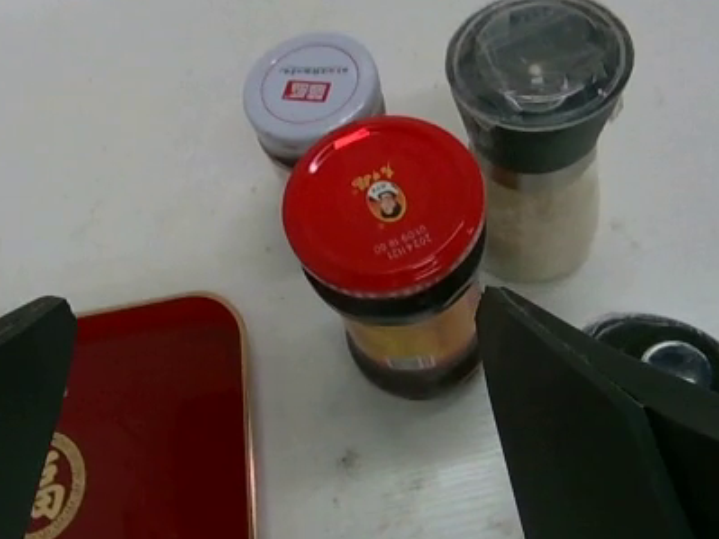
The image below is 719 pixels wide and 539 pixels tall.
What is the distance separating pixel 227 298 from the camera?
37.6cm

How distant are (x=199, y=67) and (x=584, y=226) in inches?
10.58

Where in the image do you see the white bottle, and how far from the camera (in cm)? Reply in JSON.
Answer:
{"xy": [537, 139], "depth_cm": 24.4}

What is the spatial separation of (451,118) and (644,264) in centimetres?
12.9

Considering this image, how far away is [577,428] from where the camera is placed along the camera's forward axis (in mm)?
101

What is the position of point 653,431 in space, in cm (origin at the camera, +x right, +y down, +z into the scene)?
(3.2, 1.8, 8.1)

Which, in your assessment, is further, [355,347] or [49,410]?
[355,347]

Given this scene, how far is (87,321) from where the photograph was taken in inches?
14.60

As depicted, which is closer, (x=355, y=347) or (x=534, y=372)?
(x=534, y=372)

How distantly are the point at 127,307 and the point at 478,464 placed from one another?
0.191 metres

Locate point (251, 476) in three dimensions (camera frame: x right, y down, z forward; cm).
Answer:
(-4.8, 9.1, 31.7)

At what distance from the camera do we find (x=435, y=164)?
9.11 inches

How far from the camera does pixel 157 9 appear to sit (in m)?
0.486

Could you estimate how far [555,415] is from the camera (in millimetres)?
109

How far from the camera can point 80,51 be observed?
482 millimetres

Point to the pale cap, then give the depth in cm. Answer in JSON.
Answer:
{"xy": [312, 94], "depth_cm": 30.4}

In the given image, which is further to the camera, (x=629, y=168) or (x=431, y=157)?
(x=629, y=168)

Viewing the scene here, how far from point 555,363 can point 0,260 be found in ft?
1.291

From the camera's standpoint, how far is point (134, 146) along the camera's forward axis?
43.4cm

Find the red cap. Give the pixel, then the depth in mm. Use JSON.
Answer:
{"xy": [384, 208], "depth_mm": 228}
